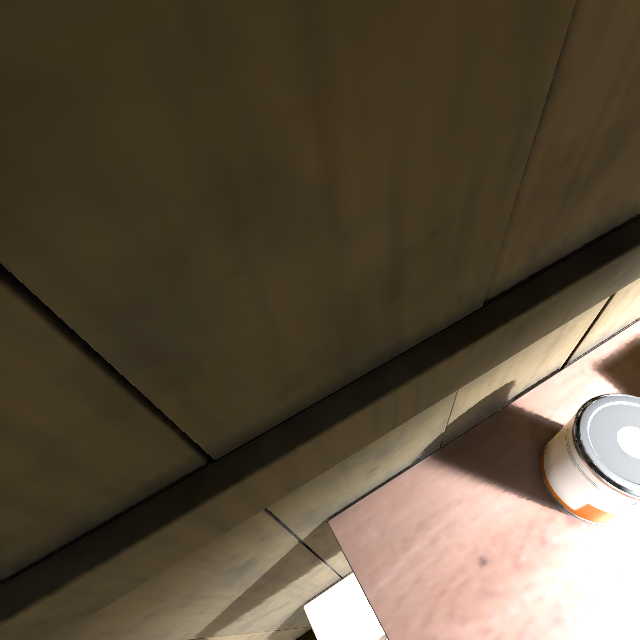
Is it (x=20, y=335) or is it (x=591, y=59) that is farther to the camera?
(x=591, y=59)

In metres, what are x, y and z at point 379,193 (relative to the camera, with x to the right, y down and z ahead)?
(0.025, -0.053, 0.170)

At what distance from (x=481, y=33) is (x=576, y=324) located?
42.5cm

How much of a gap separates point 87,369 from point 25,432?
0.040 m

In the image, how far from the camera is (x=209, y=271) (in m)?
0.154

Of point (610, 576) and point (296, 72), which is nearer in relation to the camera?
point (296, 72)

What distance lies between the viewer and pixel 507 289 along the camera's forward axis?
30.8 cm

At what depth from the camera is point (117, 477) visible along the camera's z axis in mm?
220

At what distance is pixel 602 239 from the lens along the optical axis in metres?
0.322

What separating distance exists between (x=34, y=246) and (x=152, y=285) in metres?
0.037

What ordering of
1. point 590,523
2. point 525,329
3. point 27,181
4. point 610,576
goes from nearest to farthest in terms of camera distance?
1. point 27,181
2. point 525,329
3. point 610,576
4. point 590,523

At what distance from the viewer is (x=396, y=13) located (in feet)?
0.402

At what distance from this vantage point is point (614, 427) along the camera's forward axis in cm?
41.0

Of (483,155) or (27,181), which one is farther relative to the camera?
(483,155)

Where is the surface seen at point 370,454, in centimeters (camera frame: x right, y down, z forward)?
(5.2, 13.7, 41.6)

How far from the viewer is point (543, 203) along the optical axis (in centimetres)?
24.7

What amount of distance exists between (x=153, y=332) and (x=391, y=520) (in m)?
0.437

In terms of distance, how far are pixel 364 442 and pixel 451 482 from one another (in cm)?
26.4

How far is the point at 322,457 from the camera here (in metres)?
0.287

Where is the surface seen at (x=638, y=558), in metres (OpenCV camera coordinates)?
(0.345, 0.258, 0.441)

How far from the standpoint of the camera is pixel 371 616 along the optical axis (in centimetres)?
93.3

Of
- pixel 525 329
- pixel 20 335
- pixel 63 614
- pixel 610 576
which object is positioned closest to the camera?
pixel 20 335

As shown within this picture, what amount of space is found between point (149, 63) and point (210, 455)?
0.214 metres
